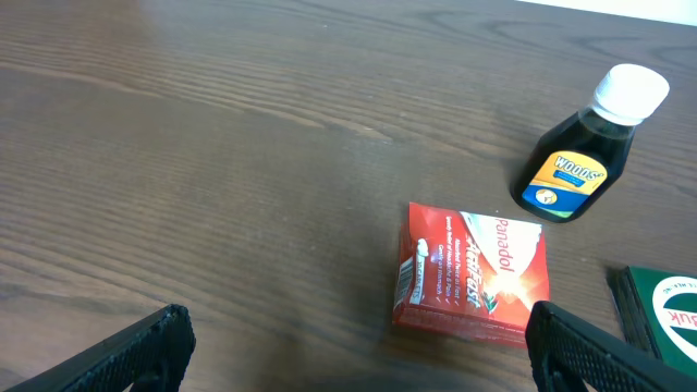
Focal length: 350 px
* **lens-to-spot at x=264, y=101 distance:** 33.4 cm
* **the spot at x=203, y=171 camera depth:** 27.8 cm
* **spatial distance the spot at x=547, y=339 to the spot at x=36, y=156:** 36.3 cm
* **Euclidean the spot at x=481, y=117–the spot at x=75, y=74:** 40.0 cm
